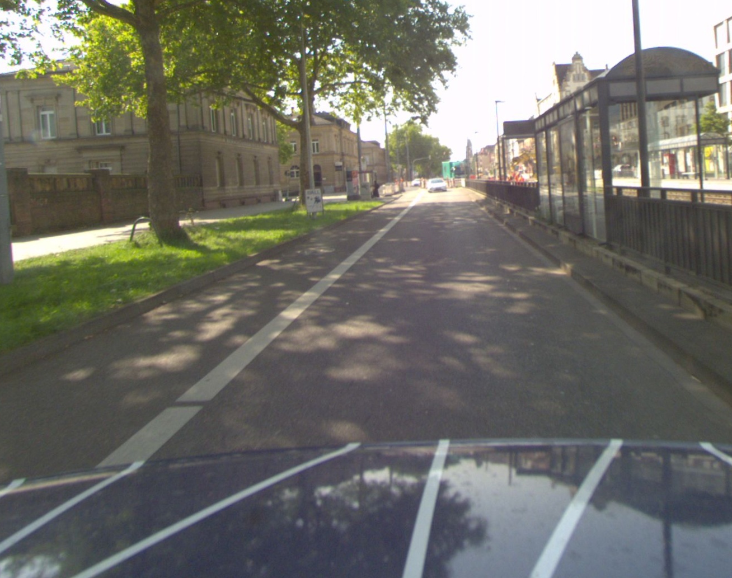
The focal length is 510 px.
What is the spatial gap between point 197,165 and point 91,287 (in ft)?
90.3

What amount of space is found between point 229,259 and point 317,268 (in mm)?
1907

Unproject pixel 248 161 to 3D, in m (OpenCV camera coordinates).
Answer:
(-9.18, -10.33, 41.66)

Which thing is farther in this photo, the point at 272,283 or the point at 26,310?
the point at 272,283

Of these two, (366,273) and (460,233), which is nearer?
(366,273)

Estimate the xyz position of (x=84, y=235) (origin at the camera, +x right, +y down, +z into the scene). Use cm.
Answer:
(-1032, -219, 2095)

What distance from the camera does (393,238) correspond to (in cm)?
1419

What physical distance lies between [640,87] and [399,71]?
17.1 meters

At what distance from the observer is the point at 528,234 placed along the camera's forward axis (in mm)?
12028

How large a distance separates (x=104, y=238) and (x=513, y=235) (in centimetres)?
1428

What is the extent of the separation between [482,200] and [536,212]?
16.6 m

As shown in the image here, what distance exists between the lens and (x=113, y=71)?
72.2 feet

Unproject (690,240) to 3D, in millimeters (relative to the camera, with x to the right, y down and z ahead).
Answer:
(3110, -423, 4472)

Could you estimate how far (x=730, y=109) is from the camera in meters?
53.0

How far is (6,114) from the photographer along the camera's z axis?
117 ft

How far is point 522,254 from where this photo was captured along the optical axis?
32.7ft

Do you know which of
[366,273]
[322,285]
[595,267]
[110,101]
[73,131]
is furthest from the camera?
[73,131]

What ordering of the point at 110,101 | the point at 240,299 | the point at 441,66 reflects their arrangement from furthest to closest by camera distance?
1. the point at 110,101
2. the point at 441,66
3. the point at 240,299

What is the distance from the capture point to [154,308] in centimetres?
724

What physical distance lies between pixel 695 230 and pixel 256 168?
1684 inches

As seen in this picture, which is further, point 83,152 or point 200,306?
point 83,152

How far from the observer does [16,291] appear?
942cm

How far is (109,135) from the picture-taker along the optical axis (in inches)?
1377
